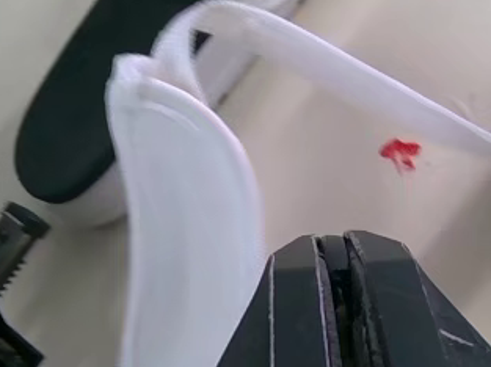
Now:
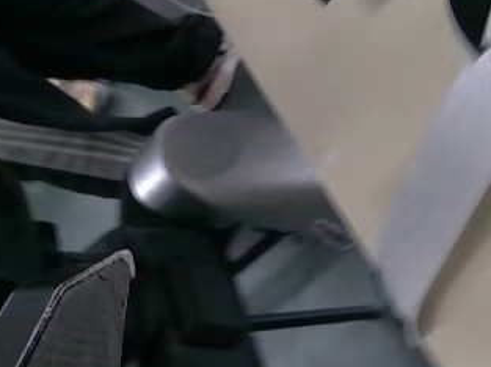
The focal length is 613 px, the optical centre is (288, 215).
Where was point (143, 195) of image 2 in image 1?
out of view
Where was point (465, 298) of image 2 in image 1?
out of view
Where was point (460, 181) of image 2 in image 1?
out of view
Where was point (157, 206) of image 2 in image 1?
out of view
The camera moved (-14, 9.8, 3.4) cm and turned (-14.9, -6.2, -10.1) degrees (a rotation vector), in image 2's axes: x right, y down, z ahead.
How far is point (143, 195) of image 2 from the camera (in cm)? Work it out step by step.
Same point in image 1: out of view, so can't triangulate
Depth ≈ 41.3 cm
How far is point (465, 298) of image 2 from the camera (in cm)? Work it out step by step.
Same point in image 1: out of view, so can't triangulate
Depth ≈ 18.8 cm
